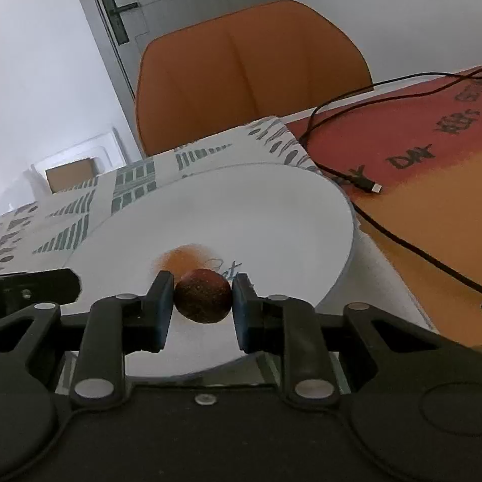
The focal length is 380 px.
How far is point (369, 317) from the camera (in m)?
0.08
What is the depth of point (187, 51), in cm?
73.0
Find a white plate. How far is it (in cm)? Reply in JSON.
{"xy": [279, 222], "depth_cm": 27.0}
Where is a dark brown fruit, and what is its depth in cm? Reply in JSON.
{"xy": [201, 293], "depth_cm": 12.0}
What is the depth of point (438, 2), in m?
0.65
